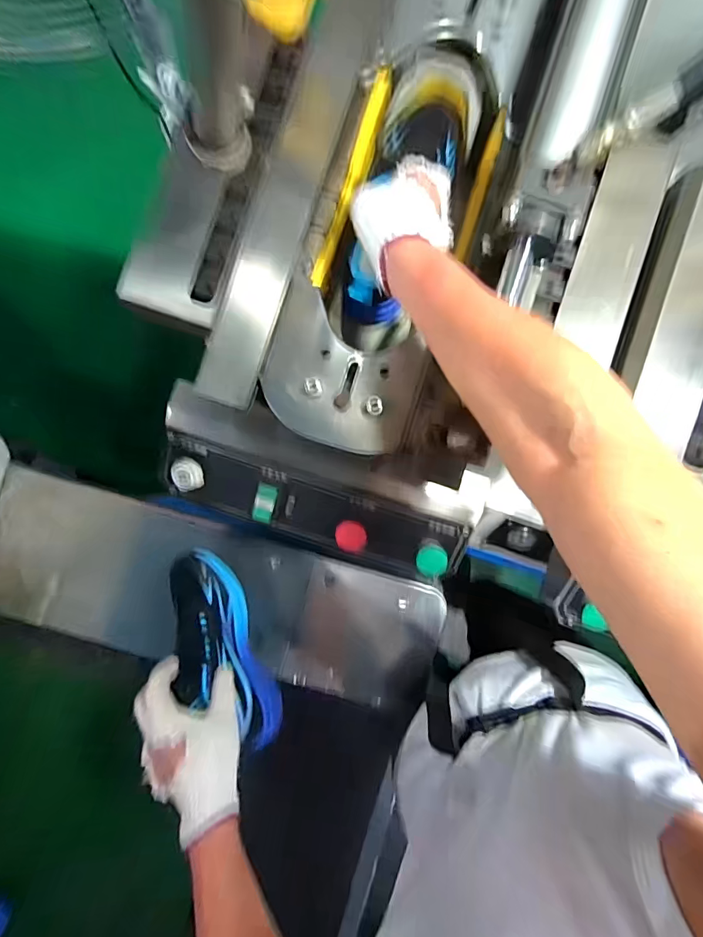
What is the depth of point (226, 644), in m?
0.517
